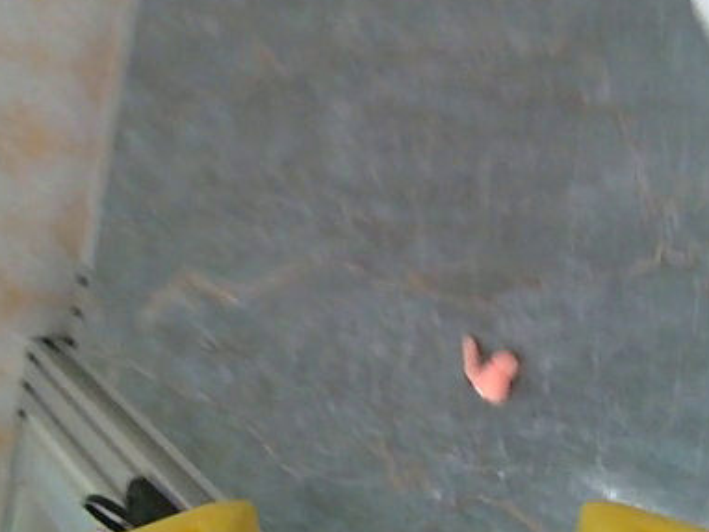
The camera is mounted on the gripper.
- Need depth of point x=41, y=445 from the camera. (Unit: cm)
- 66.6 centimetres.
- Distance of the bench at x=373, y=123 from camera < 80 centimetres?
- Yes.
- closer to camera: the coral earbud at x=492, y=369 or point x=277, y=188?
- The coral earbud at x=492, y=369.
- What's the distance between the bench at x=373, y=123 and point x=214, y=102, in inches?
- 5.8 inches.
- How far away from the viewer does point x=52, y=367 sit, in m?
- 0.655 metres.
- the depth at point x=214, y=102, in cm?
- 47.5 centimetres.
